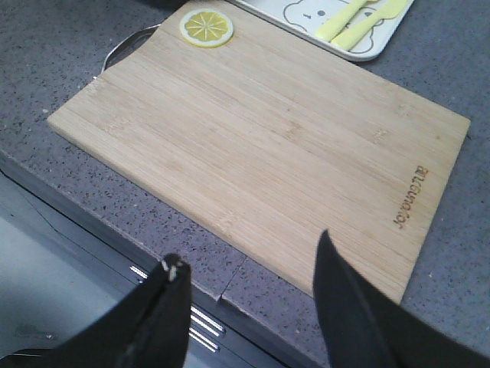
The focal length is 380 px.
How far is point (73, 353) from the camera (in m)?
0.07
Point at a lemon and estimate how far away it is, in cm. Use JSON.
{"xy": [204, 27], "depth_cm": 40.8}
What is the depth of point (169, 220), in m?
0.32
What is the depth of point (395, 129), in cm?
36.6
